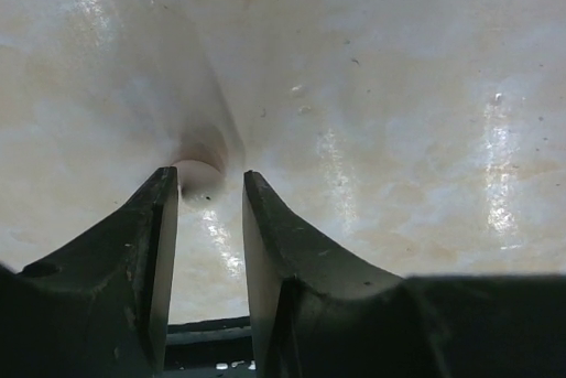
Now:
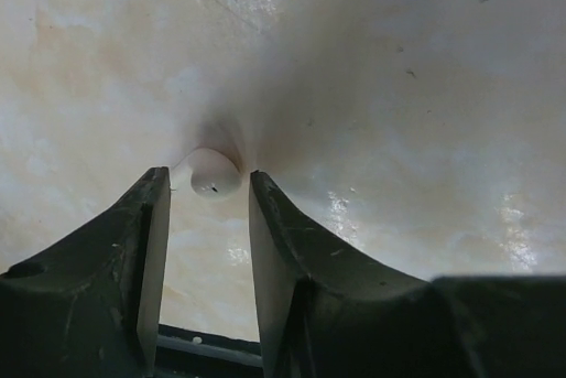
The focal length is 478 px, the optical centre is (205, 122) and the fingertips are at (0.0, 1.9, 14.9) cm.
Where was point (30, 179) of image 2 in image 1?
out of view
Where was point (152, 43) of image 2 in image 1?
[95, 57]
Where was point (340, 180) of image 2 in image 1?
[291, 159]
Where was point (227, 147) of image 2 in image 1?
[186, 149]
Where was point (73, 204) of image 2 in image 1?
out of view
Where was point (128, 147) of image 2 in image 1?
[65, 166]
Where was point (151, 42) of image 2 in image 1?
[94, 56]
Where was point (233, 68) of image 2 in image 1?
[188, 74]
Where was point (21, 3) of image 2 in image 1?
out of view
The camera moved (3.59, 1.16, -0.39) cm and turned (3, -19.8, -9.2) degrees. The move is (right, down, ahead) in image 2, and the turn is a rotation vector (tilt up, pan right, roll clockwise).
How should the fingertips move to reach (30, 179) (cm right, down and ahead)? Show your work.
In image 1: out of view, so can't triangulate
Estimated depth ≈ 22.3 cm
Right of the camera = (x − centre x) × depth ÷ focal length = (30 − 205) × 22.3 ÷ 478 = -8.2 cm
Down from the camera = (y − centre y) × depth ÷ focal length = (179 − 122) × 22.3 ÷ 478 = 2.7 cm
Offset = (right, down, depth) − fingertips = (-8.2, 2.7, 22.3) − (0.0, 1.9, 14.9) = (-8.2, 0.8, 7.4) cm
If I closed now, would that point be between the fingertips? no
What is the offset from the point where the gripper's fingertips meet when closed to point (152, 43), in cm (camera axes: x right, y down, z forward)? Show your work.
In image 1: (95, 57)
Lens distortion: small
Corrected for the turn = (95, 57) rotated by (-3, 19.8, 9.2) degrees = (271, 80)
Parallax in x = 271 − 152 = 119 px
Pixels from centre = 271 − 205 = 66 px
Depth = (focal length × move right − pixels from centre × move ahead) ÷ parallax = (478 × 3.59 − 66 × (-0.39)) ÷ 119 = (1716.02 − (-25.74)) ÷ 119 = 1741.76 ÷ 119 = 14.6 cm
Right of the camera = (x − centre x) × depth ÷ focal length = (152 − 205) × 14.6 ÷ 478 = -1.6 cm
Down from the camera = (y − centre y) × depth ÷ focal length = (43 − 122) × 14.6 ÷ 478 = -2.4 cm
Offset = (right, down, depth) − fingertips = (-1.6, -2.4, 14.6) − (0.0, 1.9, 14.9) = (-1.6, -4.3, -0.3) cm
If I closed now, would that point be between the fingertips? no
